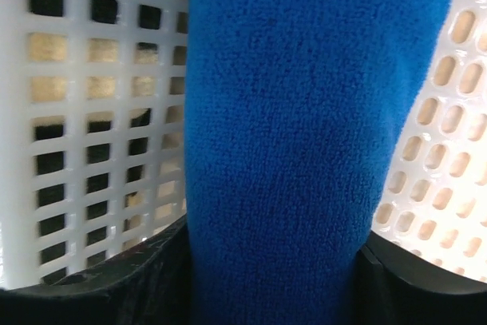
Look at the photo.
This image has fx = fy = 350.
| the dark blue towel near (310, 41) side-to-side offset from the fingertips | 11mm to the right |
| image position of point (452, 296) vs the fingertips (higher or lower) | lower |
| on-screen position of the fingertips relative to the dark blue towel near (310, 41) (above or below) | below |
